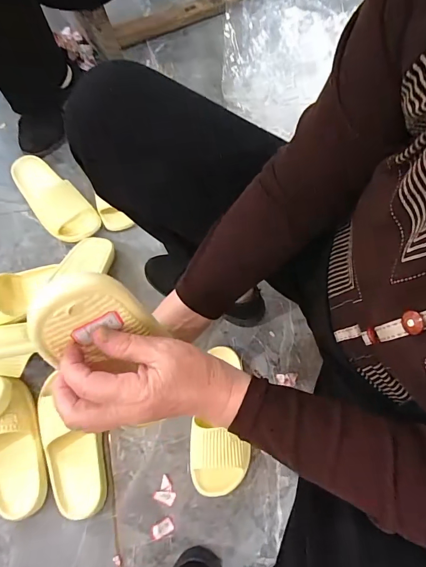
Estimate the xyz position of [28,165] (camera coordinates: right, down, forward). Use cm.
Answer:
(-41.1, -26.3, 83.0)

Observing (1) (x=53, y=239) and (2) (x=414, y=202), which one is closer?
(2) (x=414, y=202)

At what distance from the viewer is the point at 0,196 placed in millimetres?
829

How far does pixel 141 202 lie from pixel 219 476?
473 mm

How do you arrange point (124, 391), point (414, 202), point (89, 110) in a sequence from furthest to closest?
point (89, 110)
point (124, 391)
point (414, 202)

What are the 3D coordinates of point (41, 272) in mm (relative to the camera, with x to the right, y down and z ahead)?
(-341, -22, 734)

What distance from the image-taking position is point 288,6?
89.9 cm

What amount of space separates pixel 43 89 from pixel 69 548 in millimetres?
908

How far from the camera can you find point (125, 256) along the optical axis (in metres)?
0.773

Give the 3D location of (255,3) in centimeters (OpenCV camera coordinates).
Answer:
(10.4, -67.4, 88.7)

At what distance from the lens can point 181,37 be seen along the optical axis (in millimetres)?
973

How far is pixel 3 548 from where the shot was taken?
0.604 metres

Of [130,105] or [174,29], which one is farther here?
[174,29]

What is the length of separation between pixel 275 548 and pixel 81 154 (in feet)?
2.212

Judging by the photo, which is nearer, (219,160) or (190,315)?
(190,315)

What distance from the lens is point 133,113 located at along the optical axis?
0.404 metres

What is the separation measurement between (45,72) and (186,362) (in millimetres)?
834

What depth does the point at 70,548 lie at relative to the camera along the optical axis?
0.603 metres

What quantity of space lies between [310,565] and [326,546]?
0.069ft

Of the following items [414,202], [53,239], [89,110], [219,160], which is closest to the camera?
[414,202]

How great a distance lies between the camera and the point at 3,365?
0.629 m

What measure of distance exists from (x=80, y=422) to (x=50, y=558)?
533mm

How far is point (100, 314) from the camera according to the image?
27.4 cm
